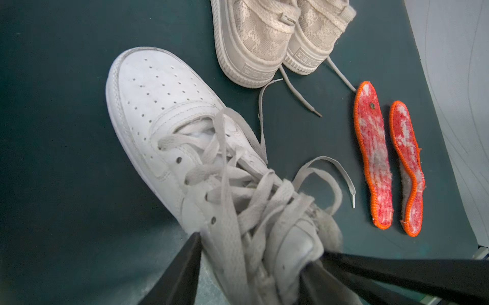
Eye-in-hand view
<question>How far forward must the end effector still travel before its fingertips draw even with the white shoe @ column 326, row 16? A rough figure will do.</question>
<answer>around 170 mm</answer>
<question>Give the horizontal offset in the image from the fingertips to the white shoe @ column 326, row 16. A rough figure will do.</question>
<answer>right: 93 mm</answer>
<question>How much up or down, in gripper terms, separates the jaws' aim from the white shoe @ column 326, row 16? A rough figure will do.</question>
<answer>up: 126 mm</answer>
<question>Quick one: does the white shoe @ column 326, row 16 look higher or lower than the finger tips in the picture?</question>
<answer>higher</answer>
